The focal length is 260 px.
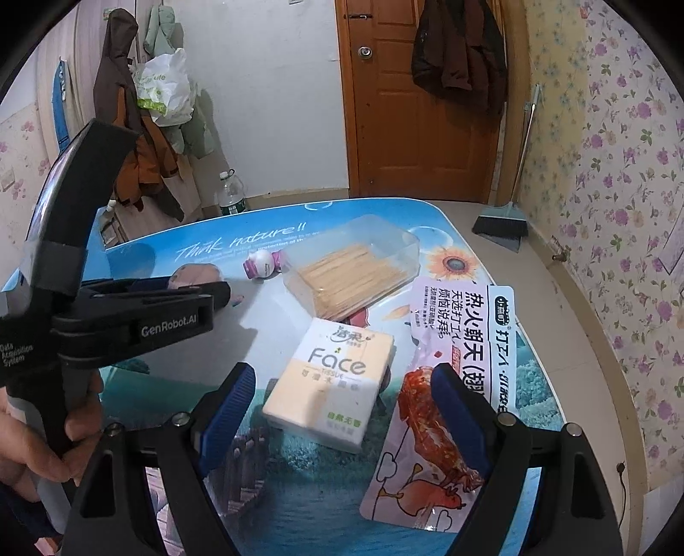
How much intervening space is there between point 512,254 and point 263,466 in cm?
134.7

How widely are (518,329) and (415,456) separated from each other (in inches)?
4.53

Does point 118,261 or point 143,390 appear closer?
point 143,390

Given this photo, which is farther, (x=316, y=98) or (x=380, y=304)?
(x=316, y=98)

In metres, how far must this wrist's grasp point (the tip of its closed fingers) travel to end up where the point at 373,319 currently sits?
0.05

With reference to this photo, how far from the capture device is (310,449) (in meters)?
0.11

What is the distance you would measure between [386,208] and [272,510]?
0.975 feet

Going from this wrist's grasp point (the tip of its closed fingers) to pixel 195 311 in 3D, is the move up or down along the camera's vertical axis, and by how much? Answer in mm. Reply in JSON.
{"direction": "up", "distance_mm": 28}

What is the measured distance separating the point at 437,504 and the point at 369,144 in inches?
59.57

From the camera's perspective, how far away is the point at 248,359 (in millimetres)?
153

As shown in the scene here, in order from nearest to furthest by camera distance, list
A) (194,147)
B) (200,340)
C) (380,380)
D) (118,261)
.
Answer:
(380,380), (200,340), (118,261), (194,147)

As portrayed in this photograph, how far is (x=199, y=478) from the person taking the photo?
0.05 m

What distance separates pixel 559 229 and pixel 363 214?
1191 mm

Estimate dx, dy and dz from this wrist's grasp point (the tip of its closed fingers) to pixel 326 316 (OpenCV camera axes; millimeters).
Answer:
(-11, -22, 39)

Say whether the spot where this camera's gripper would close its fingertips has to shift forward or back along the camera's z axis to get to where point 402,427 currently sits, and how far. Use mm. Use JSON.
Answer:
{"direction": "back", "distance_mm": 20}

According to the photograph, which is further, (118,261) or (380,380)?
(118,261)

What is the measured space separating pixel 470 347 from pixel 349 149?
143.2 cm

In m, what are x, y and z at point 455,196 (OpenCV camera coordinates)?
(0.718, -0.616, 1.467)

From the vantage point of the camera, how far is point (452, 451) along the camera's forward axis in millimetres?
93

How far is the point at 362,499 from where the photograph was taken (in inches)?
3.61

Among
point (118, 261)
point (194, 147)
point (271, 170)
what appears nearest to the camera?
point (118, 261)

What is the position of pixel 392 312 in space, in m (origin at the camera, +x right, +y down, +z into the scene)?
(0.034, 0.013, 0.175)

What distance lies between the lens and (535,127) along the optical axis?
2.808ft

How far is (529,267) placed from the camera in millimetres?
1017

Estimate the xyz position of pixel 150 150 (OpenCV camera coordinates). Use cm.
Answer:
(-78.7, -58.3, 73.3)

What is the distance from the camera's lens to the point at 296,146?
4.282 ft

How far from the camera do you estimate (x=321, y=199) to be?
1.54m
